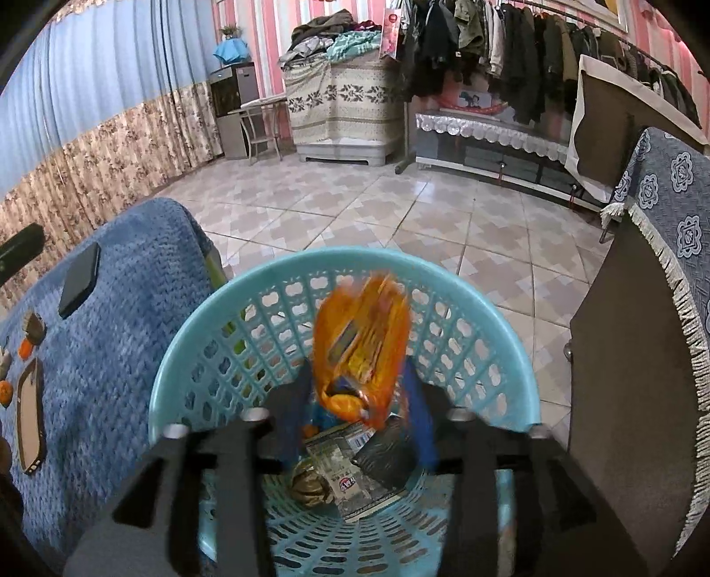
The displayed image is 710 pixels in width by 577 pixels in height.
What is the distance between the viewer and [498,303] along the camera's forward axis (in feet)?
2.724

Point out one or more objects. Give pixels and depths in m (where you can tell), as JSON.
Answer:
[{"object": "blurred orange wrapper", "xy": [362, 346], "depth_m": 0.114}, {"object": "blue knit blanket", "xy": [132, 355], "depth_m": 0.170}, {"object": "dark cabinet", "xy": [621, 399]}, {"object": "light blue plastic basket", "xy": [501, 355], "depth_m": 0.163}, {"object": "black phone", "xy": [80, 279]}, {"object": "black wrapper", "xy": [386, 457], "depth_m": 0.255}]

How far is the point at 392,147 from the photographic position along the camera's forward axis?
1764 mm

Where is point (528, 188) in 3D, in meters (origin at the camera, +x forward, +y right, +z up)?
(1.443, 1.131, 0.676)

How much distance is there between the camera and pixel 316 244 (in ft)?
3.689

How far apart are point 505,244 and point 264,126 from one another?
2.311 m

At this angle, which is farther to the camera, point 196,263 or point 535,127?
point 535,127

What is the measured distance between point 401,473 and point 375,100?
1.848 m

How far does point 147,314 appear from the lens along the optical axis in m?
0.206

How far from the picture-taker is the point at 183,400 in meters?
0.154

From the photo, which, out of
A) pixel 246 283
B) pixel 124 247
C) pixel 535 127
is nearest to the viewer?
pixel 246 283

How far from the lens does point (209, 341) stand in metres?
0.191

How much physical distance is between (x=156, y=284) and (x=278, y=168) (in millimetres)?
1988

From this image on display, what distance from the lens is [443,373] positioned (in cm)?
24.5

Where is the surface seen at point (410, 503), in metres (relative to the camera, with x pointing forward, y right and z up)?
(0.235, 0.061, -0.238)

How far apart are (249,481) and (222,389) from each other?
18.5 cm

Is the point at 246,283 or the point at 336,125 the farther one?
the point at 336,125

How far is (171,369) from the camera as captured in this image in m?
0.152
